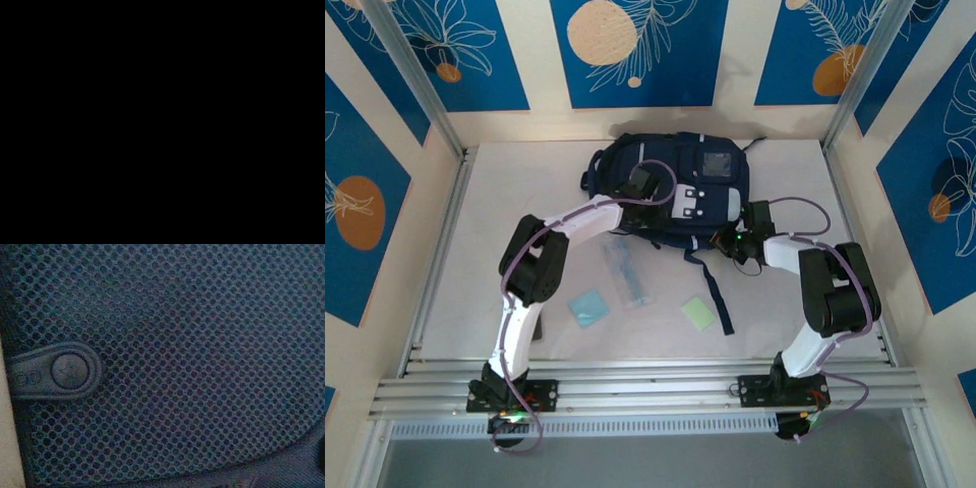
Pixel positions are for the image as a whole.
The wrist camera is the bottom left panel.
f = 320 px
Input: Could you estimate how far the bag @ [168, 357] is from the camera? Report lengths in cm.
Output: It's 8.1 cm away.
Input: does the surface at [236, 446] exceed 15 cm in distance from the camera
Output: no
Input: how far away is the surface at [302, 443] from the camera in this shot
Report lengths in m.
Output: 0.084 m, roughly.
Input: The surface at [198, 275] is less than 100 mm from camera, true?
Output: yes
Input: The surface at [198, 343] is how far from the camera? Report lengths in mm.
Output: It's roughly 81 mm from the lens.
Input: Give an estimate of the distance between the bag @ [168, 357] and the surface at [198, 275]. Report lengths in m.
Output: About 0.021 m apart.
